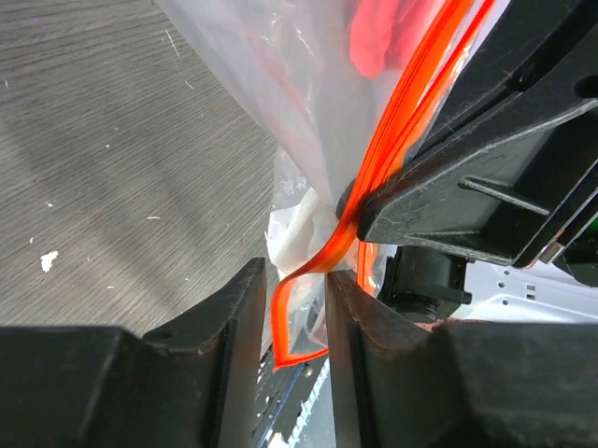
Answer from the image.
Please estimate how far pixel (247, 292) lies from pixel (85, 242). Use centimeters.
13.4 centimeters
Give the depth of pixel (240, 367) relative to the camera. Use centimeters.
9.2 centimeters
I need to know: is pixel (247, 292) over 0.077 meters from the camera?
yes
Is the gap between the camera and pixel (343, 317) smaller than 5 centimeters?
no
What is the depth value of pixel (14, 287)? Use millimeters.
166 millimeters
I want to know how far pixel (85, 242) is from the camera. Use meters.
0.194 meters
